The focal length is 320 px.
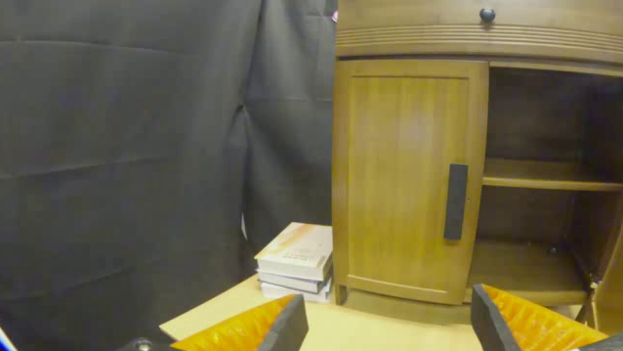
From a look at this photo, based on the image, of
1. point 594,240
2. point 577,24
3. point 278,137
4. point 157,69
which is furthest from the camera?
point 278,137

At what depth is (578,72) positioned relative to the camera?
14.26 inches

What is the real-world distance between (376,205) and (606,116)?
58.3 cm

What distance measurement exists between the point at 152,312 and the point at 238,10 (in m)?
1.449

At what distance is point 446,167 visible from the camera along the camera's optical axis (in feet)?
1.759

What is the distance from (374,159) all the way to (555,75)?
41.1 centimetres

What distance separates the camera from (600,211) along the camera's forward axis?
0.472 m

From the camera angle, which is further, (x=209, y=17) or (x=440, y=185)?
(x=209, y=17)

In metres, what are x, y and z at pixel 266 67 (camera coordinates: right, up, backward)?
(-0.220, 0.528, -1.305)

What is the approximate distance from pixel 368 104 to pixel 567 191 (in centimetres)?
70.8

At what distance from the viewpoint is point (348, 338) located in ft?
2.203

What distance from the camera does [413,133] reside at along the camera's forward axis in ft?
1.798

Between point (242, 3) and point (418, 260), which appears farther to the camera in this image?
point (242, 3)

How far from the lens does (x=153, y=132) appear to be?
992mm

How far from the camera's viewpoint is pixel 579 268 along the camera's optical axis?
546 mm

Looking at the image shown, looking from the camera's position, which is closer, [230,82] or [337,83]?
[337,83]

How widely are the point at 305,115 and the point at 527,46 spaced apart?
0.995 meters

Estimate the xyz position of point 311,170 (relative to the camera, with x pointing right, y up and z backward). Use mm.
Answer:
(-3, 23, -1366)

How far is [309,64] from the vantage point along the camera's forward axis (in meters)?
1.251

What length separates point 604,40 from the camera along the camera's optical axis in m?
0.309

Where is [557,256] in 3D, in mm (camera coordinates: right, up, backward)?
(676, -293, -664)

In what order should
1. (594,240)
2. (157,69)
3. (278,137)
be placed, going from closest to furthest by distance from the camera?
(594,240) → (157,69) → (278,137)

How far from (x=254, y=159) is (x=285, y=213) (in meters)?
0.313
